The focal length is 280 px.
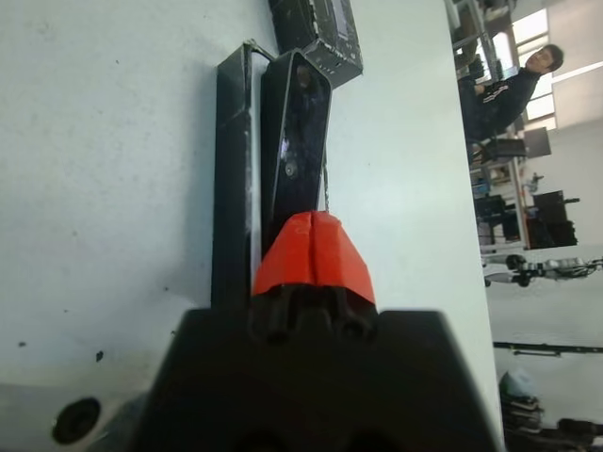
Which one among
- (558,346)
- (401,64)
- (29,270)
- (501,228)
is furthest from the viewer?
(501,228)

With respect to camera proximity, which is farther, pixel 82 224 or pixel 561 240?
pixel 561 240

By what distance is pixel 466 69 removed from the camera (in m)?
3.883

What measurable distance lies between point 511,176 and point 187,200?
4979 millimetres

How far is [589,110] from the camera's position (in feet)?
11.989

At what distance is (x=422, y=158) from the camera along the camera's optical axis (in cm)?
34.8

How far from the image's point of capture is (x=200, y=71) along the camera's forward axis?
11.5cm

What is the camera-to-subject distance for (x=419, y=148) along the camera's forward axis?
347 millimetres

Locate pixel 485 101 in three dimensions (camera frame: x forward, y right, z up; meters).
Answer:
(2.789, 1.753, 1.424)

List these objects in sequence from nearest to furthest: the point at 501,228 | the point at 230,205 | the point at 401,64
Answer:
the point at 230,205, the point at 401,64, the point at 501,228

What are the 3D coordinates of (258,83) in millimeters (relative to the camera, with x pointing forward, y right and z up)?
(111, -20, 63)

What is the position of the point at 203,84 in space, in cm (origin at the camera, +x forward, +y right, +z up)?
(11.6, -4.4, 6.6)

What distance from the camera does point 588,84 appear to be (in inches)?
141.02

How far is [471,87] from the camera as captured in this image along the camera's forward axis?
276.1 centimetres

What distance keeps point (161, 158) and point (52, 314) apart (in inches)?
2.24

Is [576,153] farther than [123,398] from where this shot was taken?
Yes

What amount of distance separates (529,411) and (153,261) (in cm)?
374.1

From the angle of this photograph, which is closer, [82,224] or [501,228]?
[82,224]

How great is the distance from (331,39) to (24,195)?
155 mm

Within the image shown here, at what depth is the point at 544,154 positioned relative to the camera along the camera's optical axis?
3.993 meters

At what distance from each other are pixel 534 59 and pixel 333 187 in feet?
11.330

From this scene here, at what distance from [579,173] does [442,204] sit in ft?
16.200

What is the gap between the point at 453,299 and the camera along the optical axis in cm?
36.9
